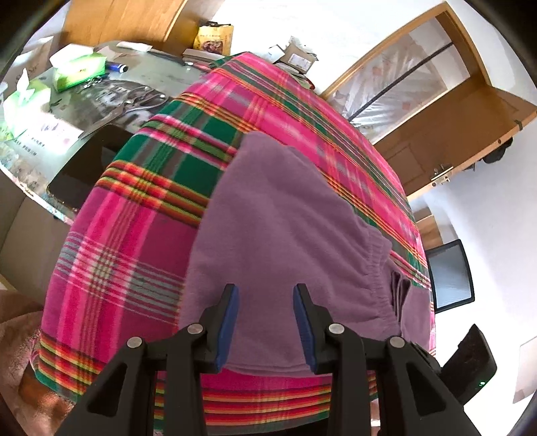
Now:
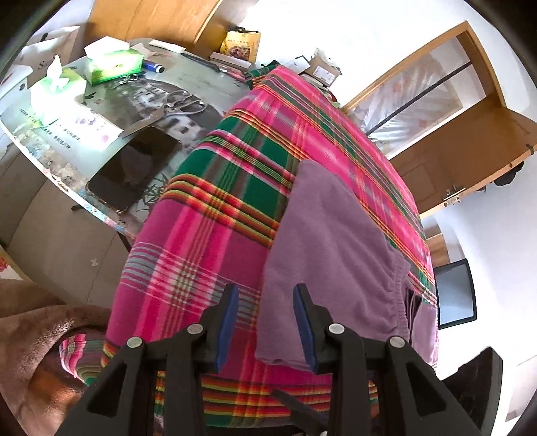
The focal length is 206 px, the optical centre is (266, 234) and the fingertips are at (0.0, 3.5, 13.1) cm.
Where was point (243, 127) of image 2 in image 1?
[186, 109]
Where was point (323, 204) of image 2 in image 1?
[265, 175]
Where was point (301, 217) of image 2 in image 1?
[234, 190]
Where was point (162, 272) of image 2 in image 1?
[83, 259]
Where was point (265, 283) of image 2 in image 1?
[190, 268]
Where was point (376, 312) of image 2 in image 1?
[347, 298]
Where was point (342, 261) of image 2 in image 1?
[294, 239]
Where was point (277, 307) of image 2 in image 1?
[200, 294]
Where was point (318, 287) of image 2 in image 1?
[257, 270]
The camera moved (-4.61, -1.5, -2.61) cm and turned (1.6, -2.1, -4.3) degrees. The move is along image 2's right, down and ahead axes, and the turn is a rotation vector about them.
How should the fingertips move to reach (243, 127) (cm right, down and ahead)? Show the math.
Same point in image 1: (186, 109)
Lens distortion: too large to triangulate
Depth by eye ≈ 22.2 cm
Right of the camera ≈ -2.7 cm
Down from the camera ≈ -12.9 cm
Offset = (right, down, depth) - fingertips = (-2.7, -12.9, 22.2) - (0.0, 3.5, 13.1) = (-2.7, -16.4, 9.1) cm
If I closed now, would that point be between the fingertips? no
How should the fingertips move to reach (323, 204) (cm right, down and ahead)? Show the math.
Same point in image 1: (265, 175)
Lens distortion: small
With the camera's turn undone = (265, 175) rotated by (-1.6, 2.1, 4.3) degrees = (277, 181)
Parallax in x = 277 - 323 = -46 px
Pixels from centre = 277 - 266 = 11 px
Depth = (focal length * move right - pixels from centre * move ahead) / parallax = (206 * (-4.61) - 11 * (-2.61)) / (-46) = (-949.66 - (-28.71)) / (-46) = -920.95 / (-46) = 20.0 cm
Right of the camera ≈ 5.7 cm
Down from the camera ≈ -3.1 cm
Offset = (right, down, depth) - fingertips = (5.7, -3.1, 20.0) - (0.0, 3.5, 13.1) = (5.7, -6.6, 6.9) cm
If I closed now, would that point be between the fingertips? no
